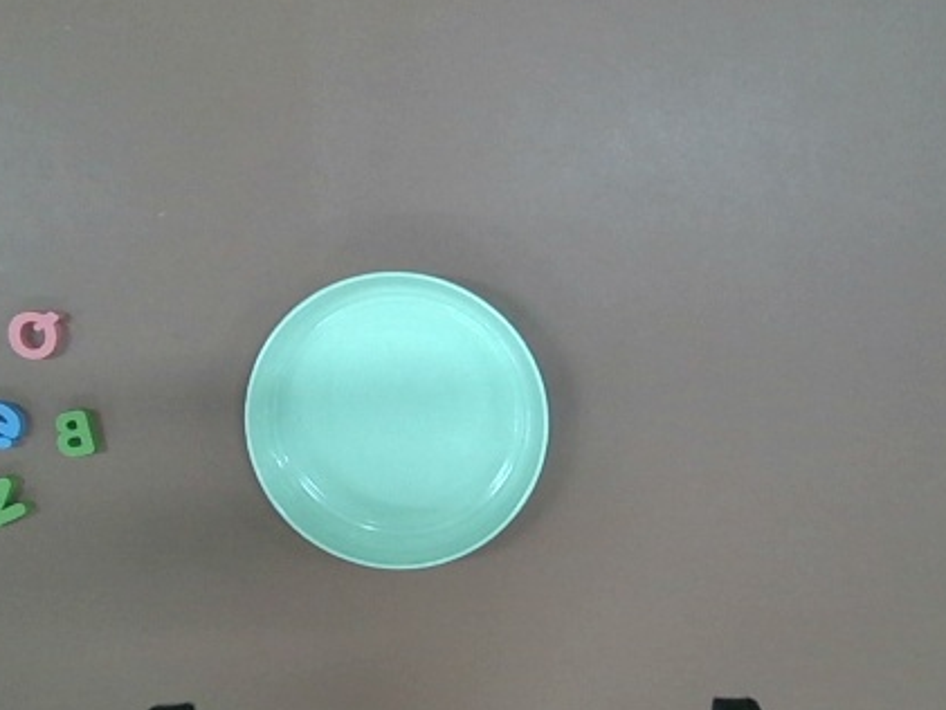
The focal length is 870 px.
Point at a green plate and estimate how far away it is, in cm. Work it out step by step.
Location: (398, 421)
Opposite edges: (246, 421), (549, 421)
Size in the image = 549 − 246 = 303 px
True size ≈ 19.8 cm
Distance from the camera = focal length × true size ÷ size in the image = 870 × 19.8 ÷ 303 = 56.9 cm
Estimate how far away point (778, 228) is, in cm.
56.9
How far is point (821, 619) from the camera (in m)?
0.61
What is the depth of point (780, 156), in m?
0.56
